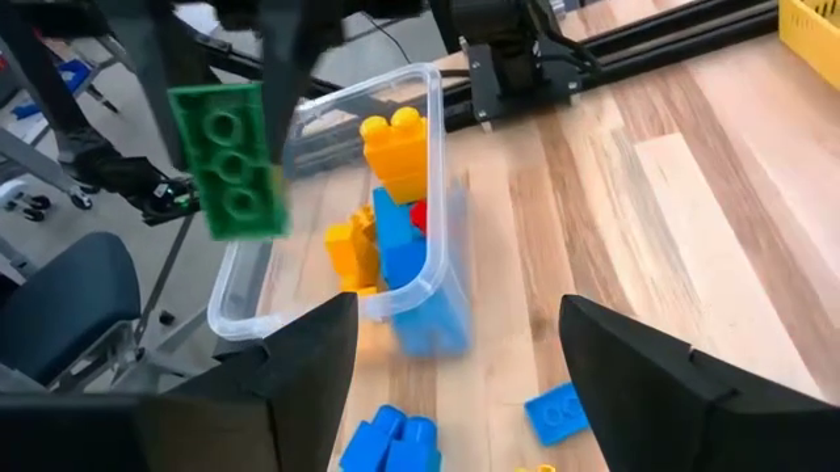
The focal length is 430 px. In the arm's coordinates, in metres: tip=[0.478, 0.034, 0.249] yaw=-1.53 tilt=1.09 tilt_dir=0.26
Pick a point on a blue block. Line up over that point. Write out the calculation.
Blue block: at (555, 411)
Where the gripper would land: below the picture
Gap right in the picture ≈ -0.004 m
Gap up in the picture ≈ 0.046 m
Picture right, in the arm's axes = (cos(yaw), sin(yaw)) = (cos(-1.53), sin(-1.53)) = (0.041, -0.999)
Picture up, in the arm's axes = (-sin(yaw), cos(yaw)) = (0.999, 0.041)
Move = gap right × picture right + gap up × picture up = -0.004 × (0.041, -0.999) + 0.046 × (0.999, 0.041) = (0.046, 0.006) m
Goal = tip + move = (0.478, 0.034) + (0.046, 0.006) = (0.524, 0.040) m
Distance to move = √(0.046² + 0.006²) = 0.046 m
Lined up before the move (within 0.02 m)? 0.046 ≥ 0.02, so no
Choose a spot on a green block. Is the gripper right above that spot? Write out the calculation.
Green block: at (217, 110)
Where the gripper would land: below the picture
Gap right in the picture ≈ -0.082 m
Gap up in the picture ≈ 0.086 m
Picture right, in the arm's axes = (cos(yaw), sin(yaw)) = (cos(-1.53), sin(-1.53)) = (0.041, -0.999)
Picture up, in the arm's axes = (-sin(yaw), cos(yaw)) = (0.999, 0.041)
Move = gap right × picture right + gap up × picture up = -0.082 × (0.041, -0.999) + 0.086 × (0.999, 0.041) = (0.083, 0.085) m
Goal = tip + move = (0.478, 0.034) + (0.083, 0.085) = (0.561, 0.119) m
Distance to move = √(0.083² + 0.085²) = 0.119 m
Lined up (within 0.02 m)? 0.119 ≥ 0.02, so no
